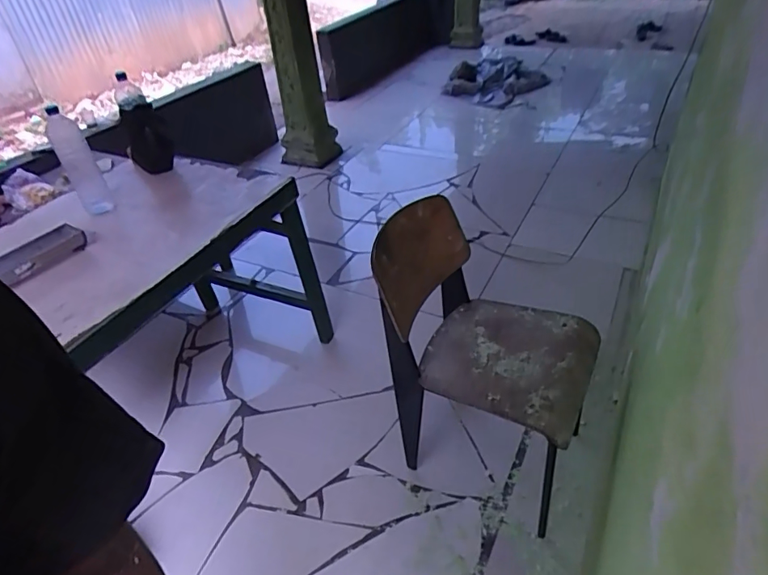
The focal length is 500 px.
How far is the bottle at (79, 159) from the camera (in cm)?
138.7
